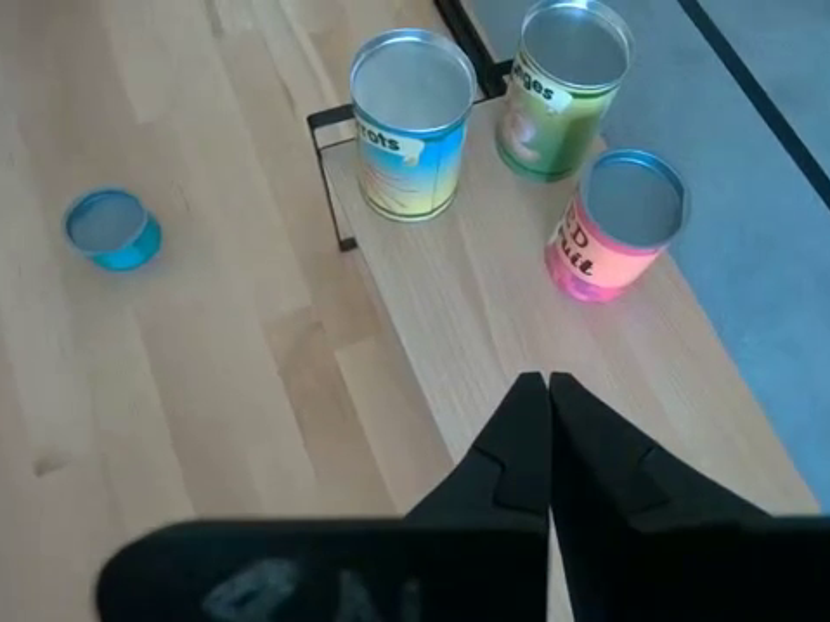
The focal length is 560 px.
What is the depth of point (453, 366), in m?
0.347
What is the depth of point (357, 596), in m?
0.035
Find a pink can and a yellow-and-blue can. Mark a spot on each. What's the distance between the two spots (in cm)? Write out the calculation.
Pink can: pixel (621, 222), depth ≈ 30.9 cm
Yellow-and-blue can: pixel (413, 85), depth ≈ 30.1 cm
Gap across the image ≈ 13.4 cm
Depth gap = 30.9 - 30.1 = 0.8 cm
Distance = sqrt(gap across the image^2 + depth gap^2) = sqrt(13.4^2 + 0.8^2) = 13.4 cm
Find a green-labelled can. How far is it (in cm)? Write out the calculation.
Pixel: (570, 63)
Opposite edges: (511, 76), (610, 101)
Apparent size = sqrt((610 - 511)^2 + (101 - 76)^2) = 102 px
True size ≈ 6.1 cm
Depth = focal length * true size / apparent size = 560 * 6.1 / 102 = 33.5 cm
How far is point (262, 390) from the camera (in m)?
0.467
